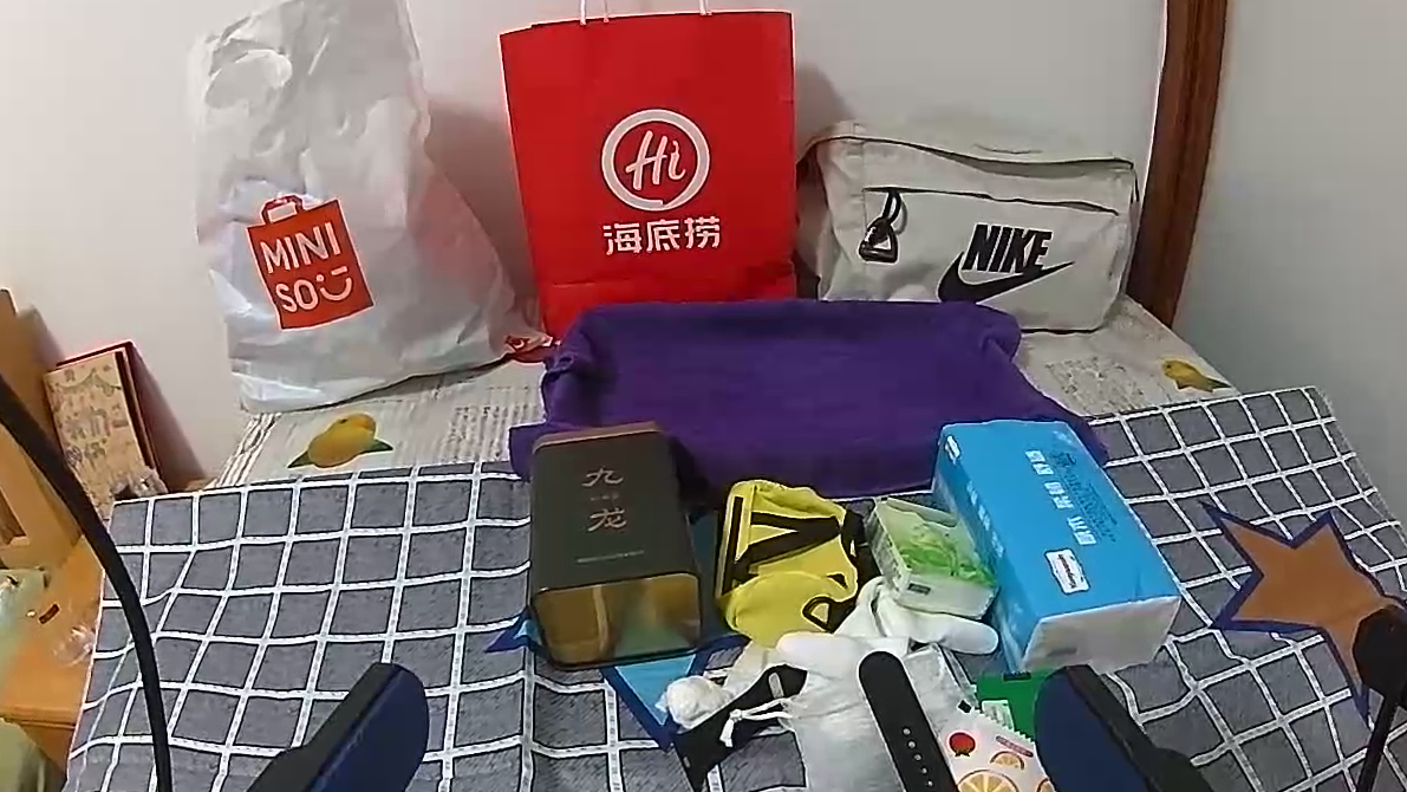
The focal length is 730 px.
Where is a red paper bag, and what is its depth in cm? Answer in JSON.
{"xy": [657, 173], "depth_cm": 54.7}
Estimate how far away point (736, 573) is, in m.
0.375
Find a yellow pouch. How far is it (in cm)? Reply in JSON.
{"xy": [788, 546], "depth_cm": 39.2}
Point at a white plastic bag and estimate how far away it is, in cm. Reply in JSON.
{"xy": [354, 273], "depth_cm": 46.8}
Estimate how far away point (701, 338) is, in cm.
59.5
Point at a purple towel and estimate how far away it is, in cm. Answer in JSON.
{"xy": [794, 391], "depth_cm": 54.7}
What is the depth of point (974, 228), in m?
0.587
